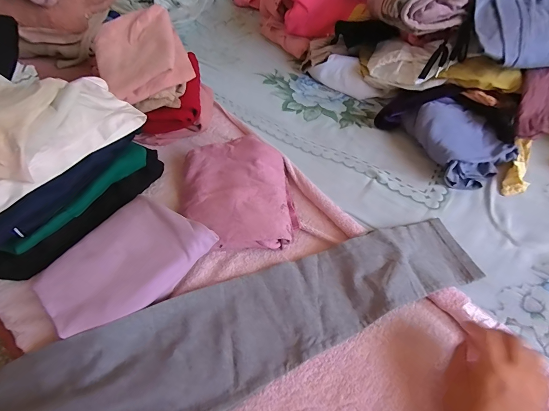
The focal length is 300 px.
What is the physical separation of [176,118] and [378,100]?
0.482 m

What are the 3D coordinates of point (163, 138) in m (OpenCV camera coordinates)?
(-0.243, -0.147, 0.628)

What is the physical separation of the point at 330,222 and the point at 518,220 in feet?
1.049

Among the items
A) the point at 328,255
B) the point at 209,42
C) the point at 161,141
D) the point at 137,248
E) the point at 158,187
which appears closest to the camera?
the point at 137,248

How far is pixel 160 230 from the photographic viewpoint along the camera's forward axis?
42.2 centimetres

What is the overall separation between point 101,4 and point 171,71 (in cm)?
47.8

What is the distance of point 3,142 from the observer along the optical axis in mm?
370

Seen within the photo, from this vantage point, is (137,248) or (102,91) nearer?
(137,248)

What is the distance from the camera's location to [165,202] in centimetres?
52.5

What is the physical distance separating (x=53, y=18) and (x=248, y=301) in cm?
76.8

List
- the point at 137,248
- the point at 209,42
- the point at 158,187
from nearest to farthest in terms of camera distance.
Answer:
the point at 137,248
the point at 158,187
the point at 209,42

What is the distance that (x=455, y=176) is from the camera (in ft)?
1.835

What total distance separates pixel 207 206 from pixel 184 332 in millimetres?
186

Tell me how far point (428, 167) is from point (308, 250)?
12.35 inches

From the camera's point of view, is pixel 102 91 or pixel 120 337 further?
pixel 102 91

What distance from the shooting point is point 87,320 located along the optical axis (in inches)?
14.55

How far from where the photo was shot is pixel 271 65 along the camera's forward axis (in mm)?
810

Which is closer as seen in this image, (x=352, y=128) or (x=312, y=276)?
(x=312, y=276)

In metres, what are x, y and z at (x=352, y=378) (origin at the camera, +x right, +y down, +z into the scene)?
(0.093, 0.208, 0.366)

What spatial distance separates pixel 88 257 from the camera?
1.369ft

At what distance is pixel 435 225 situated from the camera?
0.509m

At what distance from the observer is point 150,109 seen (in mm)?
539

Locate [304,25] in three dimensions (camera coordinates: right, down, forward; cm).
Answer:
(7.7, -47.3, 77.3)
